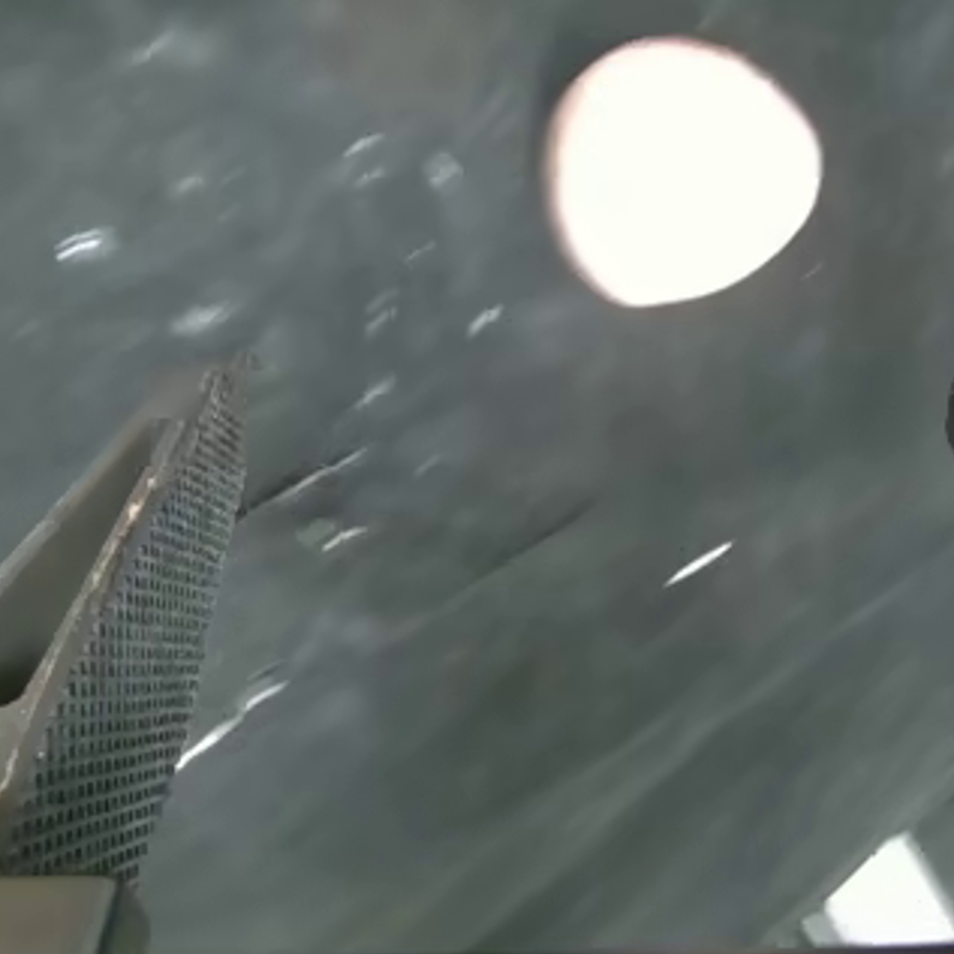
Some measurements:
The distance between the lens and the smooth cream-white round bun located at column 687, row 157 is 0.251 meters.
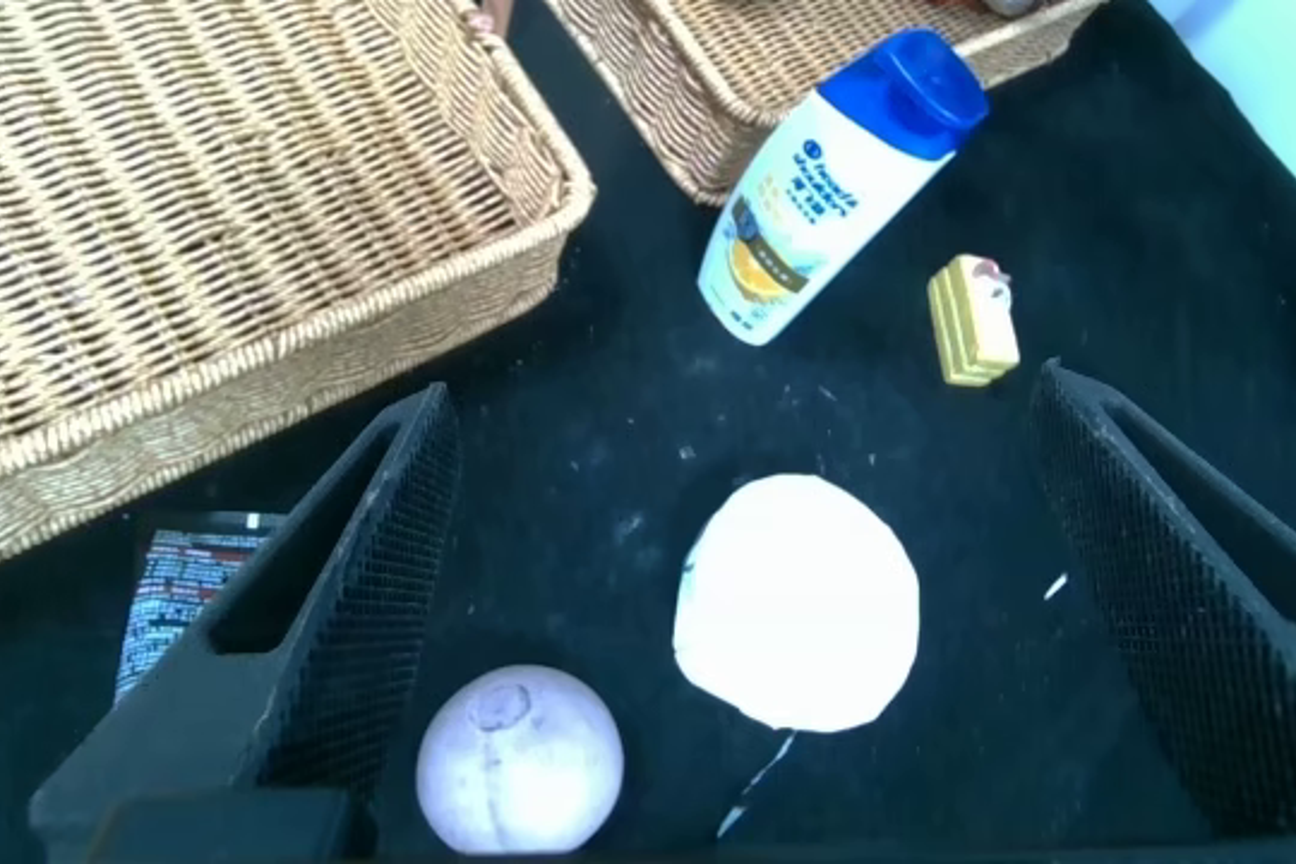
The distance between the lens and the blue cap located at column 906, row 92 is 0.263 meters.
